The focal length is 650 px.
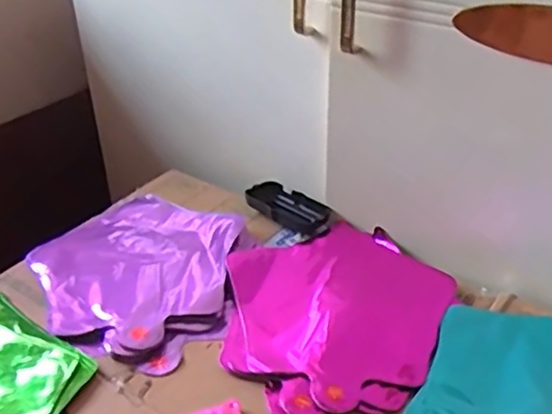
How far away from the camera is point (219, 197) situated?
890 mm

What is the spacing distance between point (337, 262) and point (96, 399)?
298 mm

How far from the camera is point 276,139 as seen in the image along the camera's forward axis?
1.245 m

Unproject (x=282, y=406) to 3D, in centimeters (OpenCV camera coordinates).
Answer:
(0.6, 17.3, 56.6)

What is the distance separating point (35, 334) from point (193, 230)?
21.5 centimetres

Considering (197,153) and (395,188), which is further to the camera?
(197,153)

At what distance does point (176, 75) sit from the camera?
1204 millimetres

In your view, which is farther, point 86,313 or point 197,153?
point 197,153

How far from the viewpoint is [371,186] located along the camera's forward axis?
2.535ft

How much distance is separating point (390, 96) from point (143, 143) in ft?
2.232

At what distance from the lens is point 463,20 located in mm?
596

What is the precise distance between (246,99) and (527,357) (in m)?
0.770

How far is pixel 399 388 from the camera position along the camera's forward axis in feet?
1.923

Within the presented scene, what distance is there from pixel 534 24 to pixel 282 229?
371 mm

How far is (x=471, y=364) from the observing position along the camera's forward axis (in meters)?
0.603

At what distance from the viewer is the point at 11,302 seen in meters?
0.711

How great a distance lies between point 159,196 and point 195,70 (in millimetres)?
396

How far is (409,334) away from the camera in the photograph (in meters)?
0.637

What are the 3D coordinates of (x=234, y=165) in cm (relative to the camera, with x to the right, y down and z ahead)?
(-8.1, -8.1, 127.9)

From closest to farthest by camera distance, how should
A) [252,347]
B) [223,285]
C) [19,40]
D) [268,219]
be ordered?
[252,347] < [223,285] < [268,219] < [19,40]

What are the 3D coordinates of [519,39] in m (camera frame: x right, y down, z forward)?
(0.218, -0.150, 0.577)

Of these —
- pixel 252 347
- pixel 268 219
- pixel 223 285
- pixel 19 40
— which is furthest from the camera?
pixel 19 40

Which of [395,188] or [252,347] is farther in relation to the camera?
[395,188]
